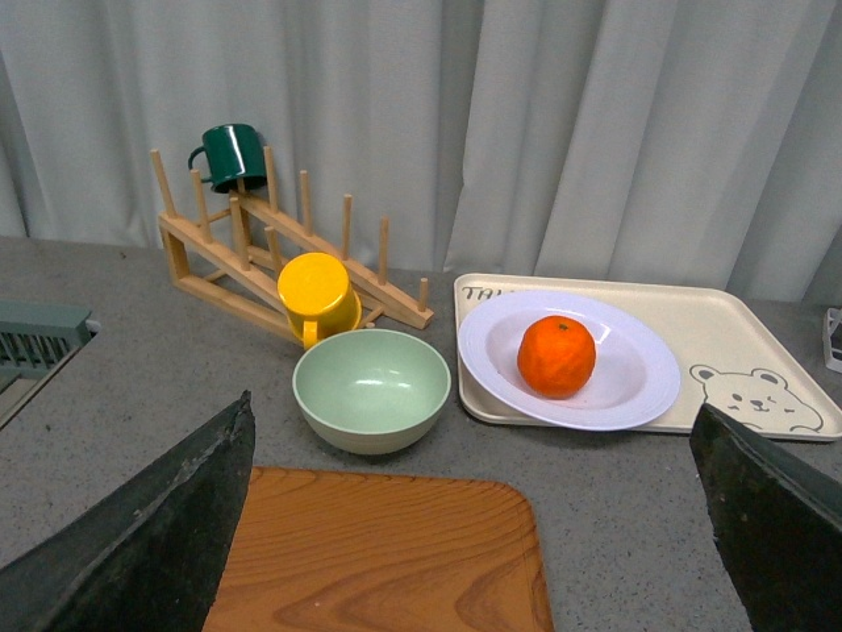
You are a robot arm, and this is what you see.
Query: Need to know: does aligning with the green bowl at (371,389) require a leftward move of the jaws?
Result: yes
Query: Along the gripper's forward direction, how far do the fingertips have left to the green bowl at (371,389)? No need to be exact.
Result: 33 centimeters more.
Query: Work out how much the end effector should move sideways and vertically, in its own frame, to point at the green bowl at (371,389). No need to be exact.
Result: Move the gripper 6 centimeters to the left and 24 centimeters down.
